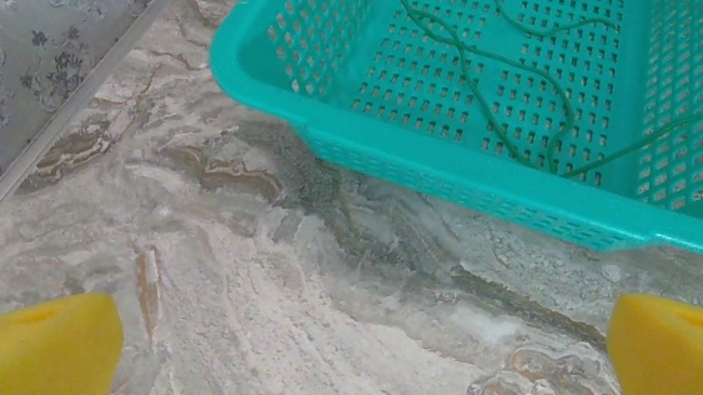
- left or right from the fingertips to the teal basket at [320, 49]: left
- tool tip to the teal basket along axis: 9.2 inches
